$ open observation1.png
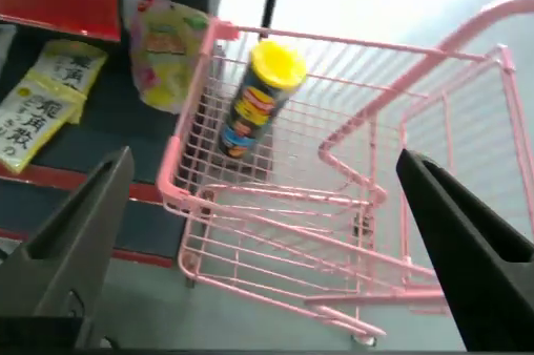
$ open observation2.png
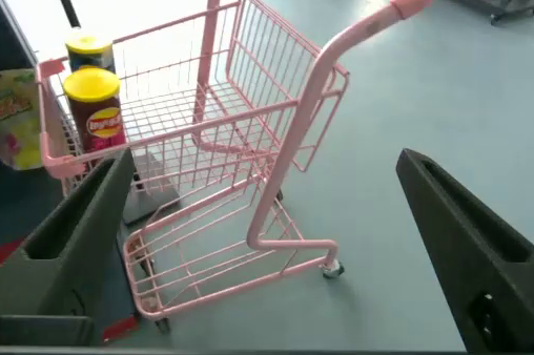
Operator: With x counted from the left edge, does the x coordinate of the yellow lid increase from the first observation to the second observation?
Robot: No
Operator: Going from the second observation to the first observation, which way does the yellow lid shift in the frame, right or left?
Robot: Right
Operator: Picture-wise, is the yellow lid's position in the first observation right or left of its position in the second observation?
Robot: Right
